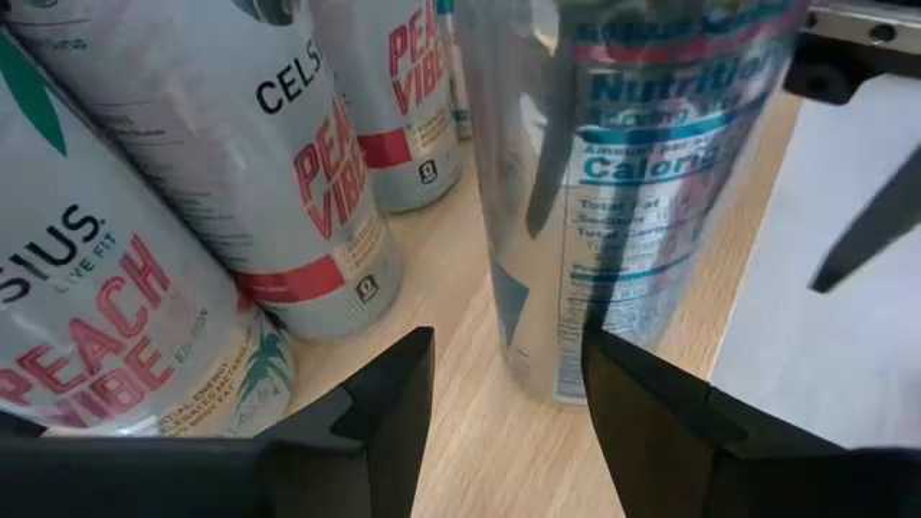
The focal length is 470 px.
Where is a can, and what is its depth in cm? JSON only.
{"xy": [199, 76], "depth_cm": 9.0}
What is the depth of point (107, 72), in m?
0.085
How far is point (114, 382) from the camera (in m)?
0.101
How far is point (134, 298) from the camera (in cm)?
9.8
